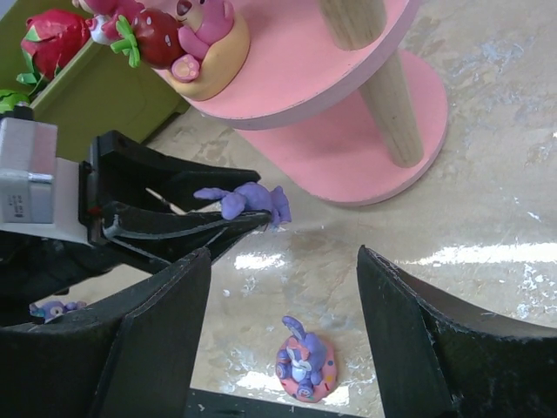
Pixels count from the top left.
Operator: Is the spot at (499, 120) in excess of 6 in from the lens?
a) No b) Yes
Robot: b
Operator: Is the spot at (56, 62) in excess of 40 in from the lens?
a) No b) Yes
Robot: a
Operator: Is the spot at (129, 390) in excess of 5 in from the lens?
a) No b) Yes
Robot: a
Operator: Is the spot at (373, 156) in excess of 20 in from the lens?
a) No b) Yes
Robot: a
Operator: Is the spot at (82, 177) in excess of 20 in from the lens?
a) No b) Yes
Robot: a
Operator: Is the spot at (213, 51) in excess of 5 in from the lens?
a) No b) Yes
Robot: b
